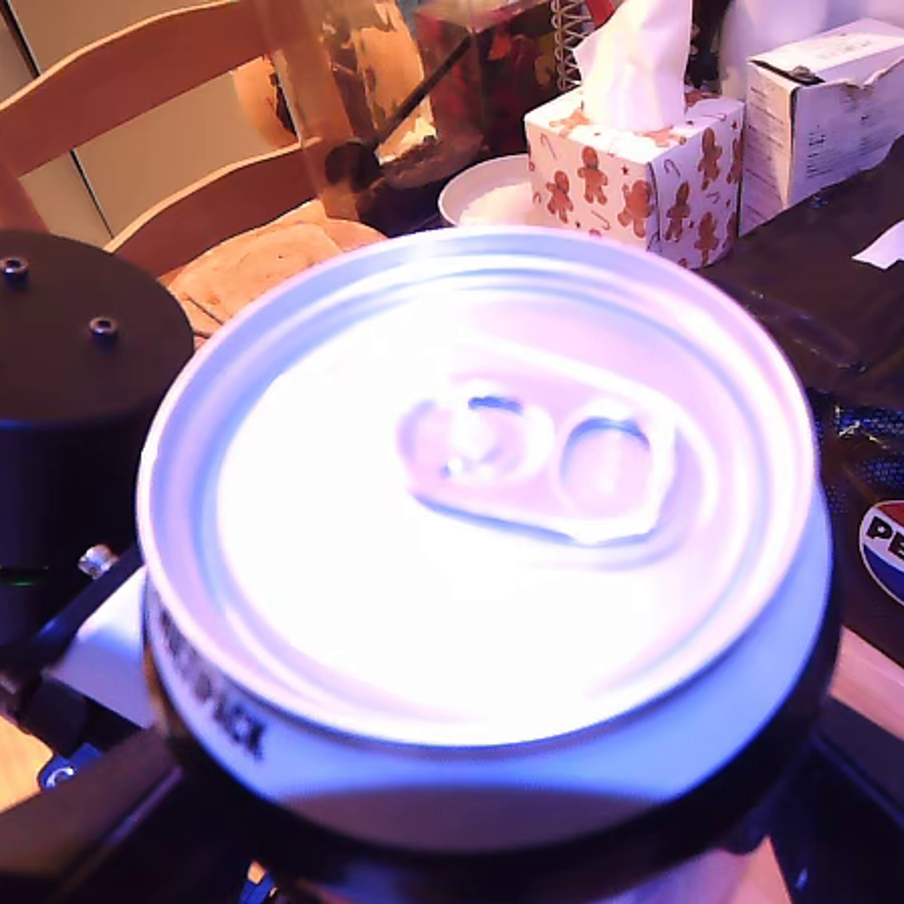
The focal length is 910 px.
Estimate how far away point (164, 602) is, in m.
0.076
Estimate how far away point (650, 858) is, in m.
0.074
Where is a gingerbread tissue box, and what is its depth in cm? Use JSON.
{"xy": [656, 190], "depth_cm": 58.4}
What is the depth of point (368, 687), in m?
0.072
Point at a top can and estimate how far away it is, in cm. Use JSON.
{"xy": [481, 483], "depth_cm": 8.5}
